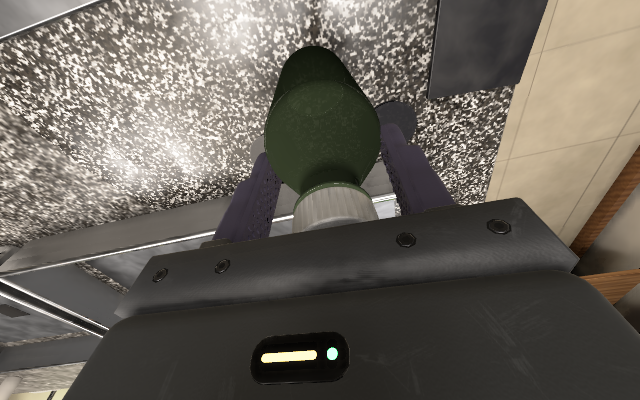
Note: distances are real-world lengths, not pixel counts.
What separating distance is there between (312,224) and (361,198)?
0.067 ft

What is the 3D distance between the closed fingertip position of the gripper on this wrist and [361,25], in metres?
0.222

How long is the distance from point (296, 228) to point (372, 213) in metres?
0.025

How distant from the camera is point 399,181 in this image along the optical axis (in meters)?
0.099

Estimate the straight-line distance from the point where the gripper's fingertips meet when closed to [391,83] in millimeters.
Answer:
234

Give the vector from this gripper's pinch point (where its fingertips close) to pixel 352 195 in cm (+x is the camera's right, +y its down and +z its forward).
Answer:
(0.6, 2.8, -7.0)

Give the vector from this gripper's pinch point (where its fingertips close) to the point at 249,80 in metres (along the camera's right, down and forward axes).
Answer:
(-0.098, -0.128, 0.166)

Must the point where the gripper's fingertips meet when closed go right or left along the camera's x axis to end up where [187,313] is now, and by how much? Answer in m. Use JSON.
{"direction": "left", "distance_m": 0.037}

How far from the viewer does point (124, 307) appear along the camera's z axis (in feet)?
0.215

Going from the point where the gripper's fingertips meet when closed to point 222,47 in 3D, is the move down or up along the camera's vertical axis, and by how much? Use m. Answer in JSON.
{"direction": "up", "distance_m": 0.156}

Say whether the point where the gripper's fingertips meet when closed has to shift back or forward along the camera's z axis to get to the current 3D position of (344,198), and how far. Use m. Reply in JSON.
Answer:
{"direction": "back", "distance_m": 0.072}

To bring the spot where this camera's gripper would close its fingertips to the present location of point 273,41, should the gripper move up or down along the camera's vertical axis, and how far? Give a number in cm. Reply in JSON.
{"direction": "up", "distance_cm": 16.2}

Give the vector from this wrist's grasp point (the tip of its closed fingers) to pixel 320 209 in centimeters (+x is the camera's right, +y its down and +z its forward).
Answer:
(-0.4, 3.3, -7.4)

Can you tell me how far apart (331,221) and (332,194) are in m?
0.012

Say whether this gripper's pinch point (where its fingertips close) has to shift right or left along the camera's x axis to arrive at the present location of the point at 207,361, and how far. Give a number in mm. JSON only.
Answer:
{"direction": "left", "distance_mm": 27}

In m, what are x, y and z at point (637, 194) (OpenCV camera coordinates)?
(2.135, -0.037, 1.607)

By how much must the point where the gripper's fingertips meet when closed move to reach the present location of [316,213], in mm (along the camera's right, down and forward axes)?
(-6, 34, -76)

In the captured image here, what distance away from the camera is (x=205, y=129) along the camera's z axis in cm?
35.9

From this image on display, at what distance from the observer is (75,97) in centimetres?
32.5

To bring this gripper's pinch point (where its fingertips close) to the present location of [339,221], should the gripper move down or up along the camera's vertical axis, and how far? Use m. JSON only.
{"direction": "down", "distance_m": 0.036}
